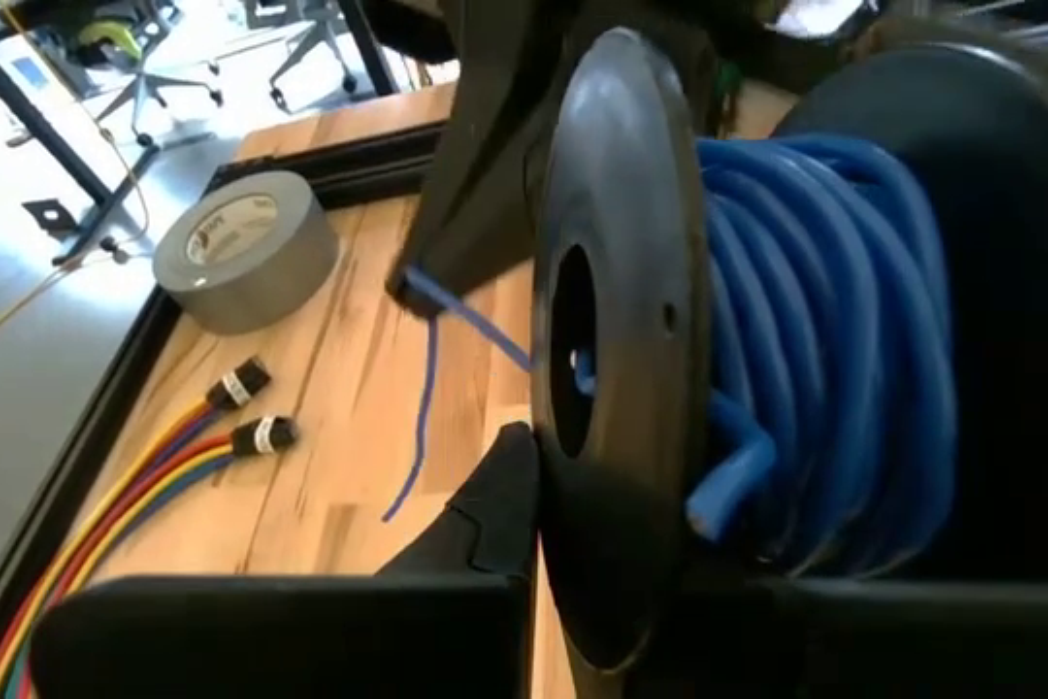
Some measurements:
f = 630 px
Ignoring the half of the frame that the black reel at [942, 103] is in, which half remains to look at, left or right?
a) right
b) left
b
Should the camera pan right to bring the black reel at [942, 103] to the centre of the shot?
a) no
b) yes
b
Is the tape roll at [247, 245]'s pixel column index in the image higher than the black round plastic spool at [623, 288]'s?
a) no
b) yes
a
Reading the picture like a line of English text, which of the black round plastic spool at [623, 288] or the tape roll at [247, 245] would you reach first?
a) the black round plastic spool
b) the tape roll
b
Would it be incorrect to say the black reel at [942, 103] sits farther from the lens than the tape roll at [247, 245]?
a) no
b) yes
b
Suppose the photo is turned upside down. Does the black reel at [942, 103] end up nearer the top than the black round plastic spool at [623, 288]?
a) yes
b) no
b
